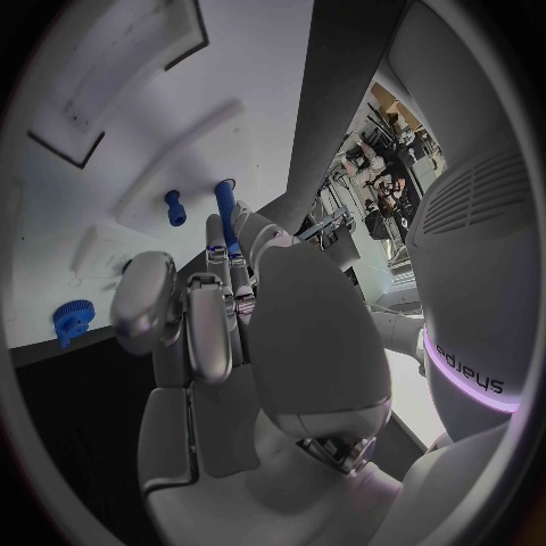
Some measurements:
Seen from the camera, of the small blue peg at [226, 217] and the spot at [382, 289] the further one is the spot at [382, 289].
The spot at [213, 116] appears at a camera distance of 7.5 centimeters.
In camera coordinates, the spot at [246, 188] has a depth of 16.9 centimeters.
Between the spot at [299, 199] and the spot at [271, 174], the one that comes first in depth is the spot at [271, 174].
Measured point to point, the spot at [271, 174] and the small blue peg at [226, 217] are 8.5 centimeters apart.
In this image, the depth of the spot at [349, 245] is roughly 128.7 centimeters.
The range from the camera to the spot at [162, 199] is 9.9 centimeters.
